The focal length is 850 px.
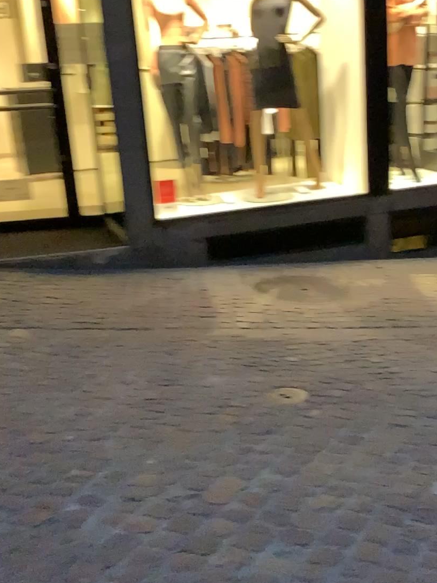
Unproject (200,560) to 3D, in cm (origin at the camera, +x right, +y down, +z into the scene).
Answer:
(-5, 75, 237)

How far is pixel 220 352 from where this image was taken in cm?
438

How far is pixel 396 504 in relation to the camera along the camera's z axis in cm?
269

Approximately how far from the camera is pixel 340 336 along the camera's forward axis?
470 cm

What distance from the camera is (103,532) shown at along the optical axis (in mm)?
2529

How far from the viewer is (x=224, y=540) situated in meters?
2.48

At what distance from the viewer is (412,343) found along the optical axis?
4.57 metres

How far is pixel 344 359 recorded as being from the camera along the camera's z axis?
4.25 meters

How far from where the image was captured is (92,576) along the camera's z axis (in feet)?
7.55

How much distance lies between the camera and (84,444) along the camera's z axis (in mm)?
3177
